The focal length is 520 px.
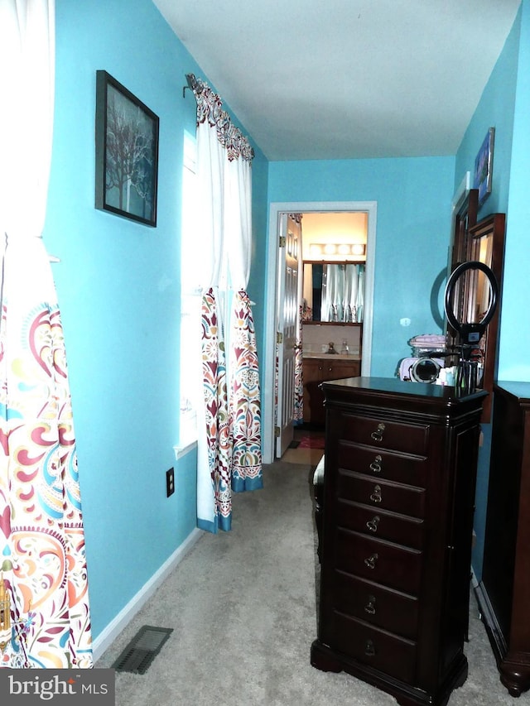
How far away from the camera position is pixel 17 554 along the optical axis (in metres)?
1.31

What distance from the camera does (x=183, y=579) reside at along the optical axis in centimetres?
246

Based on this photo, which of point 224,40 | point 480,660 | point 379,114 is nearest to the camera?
point 480,660

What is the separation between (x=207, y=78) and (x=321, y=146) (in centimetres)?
133

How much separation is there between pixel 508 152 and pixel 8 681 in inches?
98.6

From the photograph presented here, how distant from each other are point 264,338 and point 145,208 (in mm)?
2389

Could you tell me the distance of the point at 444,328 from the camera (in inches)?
160

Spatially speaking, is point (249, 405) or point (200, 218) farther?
point (249, 405)

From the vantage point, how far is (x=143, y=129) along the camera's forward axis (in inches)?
81.5

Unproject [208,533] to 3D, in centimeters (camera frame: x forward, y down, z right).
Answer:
(296, 103, -32)

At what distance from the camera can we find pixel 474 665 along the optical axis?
1907 millimetres

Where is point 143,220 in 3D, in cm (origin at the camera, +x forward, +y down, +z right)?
(210, -54, -49)

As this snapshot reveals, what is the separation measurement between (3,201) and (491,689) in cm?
214

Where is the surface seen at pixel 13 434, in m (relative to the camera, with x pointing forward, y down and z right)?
(1.28, 0.20, -0.62)

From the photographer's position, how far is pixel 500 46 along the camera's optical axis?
7.82 ft

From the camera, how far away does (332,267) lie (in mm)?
5922

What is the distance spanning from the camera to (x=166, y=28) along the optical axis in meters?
2.27

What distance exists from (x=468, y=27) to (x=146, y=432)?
224 cm

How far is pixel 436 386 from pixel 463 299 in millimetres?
1308

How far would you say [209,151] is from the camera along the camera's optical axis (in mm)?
2668

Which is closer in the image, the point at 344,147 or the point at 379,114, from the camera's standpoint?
the point at 379,114

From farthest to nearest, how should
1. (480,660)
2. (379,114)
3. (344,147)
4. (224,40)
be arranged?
(344,147) → (379,114) → (224,40) → (480,660)

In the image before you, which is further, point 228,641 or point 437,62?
point 437,62
